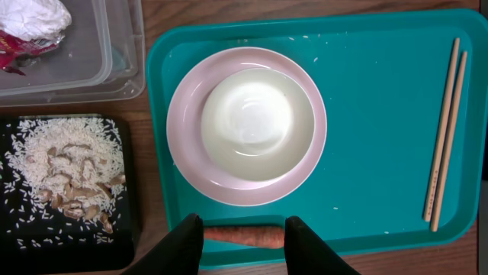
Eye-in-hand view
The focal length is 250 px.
Prompt: Is it accurate to tell a viewer of this photo that the white tissue sits on the left side of the carrot?
Response: yes

Prompt: In image pixels, stepping by dx = x of the carrot minus x of the white tissue moves you which way, right or left?
Response: right

Prompt: For a loop over y counting up from 0 in top-left-origin pixel coordinates, which is reached first, the white tissue or the carrot?
Response: the white tissue

Prompt: If you index the photo as a matrix with rows counted from the top, does the white tissue sit in an earlier row than the carrot?
Response: yes

